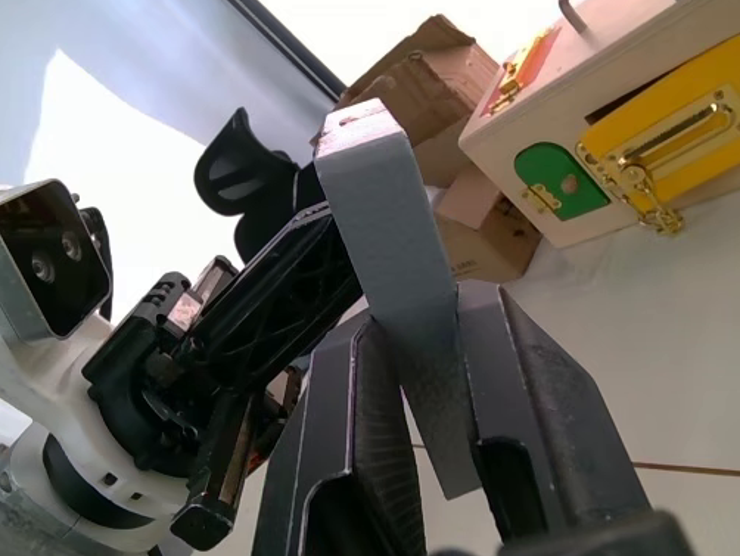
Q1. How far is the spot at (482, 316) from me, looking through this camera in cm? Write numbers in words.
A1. eight centimetres

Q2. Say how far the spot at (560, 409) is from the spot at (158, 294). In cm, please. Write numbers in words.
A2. thirteen centimetres

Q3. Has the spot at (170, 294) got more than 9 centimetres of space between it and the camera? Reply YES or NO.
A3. YES

